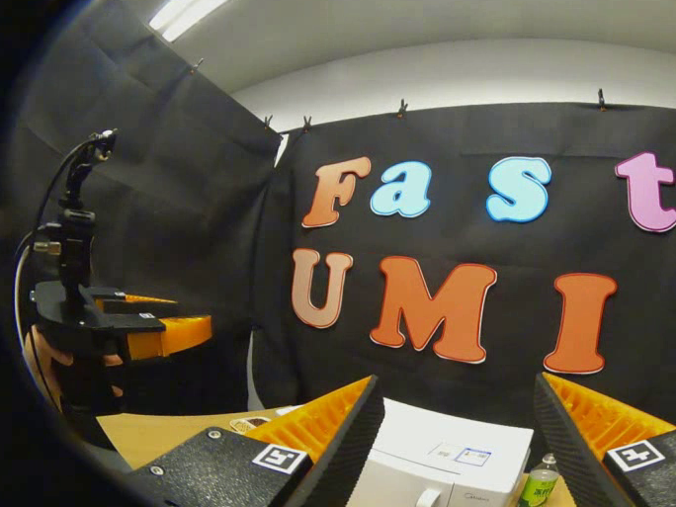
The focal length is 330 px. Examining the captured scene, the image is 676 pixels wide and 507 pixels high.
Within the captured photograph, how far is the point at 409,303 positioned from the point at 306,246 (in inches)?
19.87

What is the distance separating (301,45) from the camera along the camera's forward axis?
93.40 inches

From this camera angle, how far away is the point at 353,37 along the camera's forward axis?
211.3 cm

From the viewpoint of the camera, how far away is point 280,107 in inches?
106.35

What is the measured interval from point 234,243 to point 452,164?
1.04m

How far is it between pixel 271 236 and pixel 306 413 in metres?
1.27

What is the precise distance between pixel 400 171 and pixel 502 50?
5.307 ft

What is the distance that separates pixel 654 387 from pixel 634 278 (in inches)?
13.12

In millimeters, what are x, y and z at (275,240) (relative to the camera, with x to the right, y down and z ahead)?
(-274, -58, 1338)

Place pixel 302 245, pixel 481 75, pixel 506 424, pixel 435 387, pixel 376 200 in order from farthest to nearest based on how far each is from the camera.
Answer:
pixel 481 75 > pixel 302 245 > pixel 376 200 > pixel 435 387 > pixel 506 424

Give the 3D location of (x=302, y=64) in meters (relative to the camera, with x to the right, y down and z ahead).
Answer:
(-0.561, -2.109, 2.695)

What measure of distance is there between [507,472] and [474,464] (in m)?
0.06

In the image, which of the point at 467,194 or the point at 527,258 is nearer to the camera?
the point at 527,258

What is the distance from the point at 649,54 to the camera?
0.85 metres

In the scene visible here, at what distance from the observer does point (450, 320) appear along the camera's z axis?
2.568 feet

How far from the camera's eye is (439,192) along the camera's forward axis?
2.985 ft

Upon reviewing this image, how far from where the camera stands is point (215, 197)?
1.36 m

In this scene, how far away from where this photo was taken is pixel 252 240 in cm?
146.5

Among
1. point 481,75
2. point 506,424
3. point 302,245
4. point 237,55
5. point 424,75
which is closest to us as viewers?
point 506,424

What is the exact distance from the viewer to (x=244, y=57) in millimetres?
2687

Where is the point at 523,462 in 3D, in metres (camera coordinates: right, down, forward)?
(0.248, 0.398, 0.338)

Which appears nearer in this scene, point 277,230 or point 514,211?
point 514,211

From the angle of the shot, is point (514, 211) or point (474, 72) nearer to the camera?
point (514, 211)
